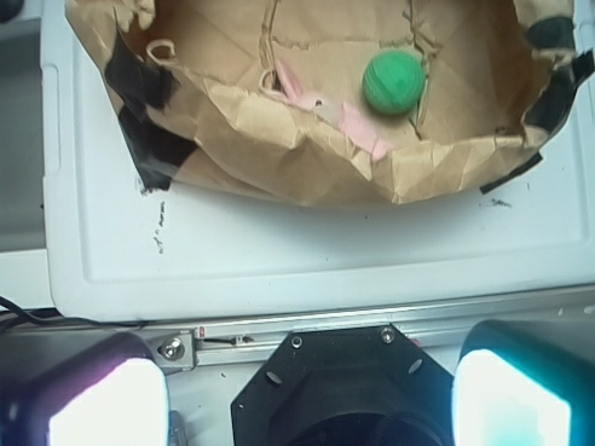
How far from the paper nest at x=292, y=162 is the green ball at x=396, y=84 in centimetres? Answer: The segment joining the green ball at x=396, y=84 and the paper nest at x=292, y=162 has a length of 11.3 centimetres.
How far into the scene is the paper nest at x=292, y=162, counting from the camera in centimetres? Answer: From where the picture was taken, the paper nest at x=292, y=162 is about 18.7 centimetres away.
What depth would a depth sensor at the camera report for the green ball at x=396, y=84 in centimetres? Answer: By my estimate, the green ball at x=396, y=84 is 25.5 centimetres from the camera.
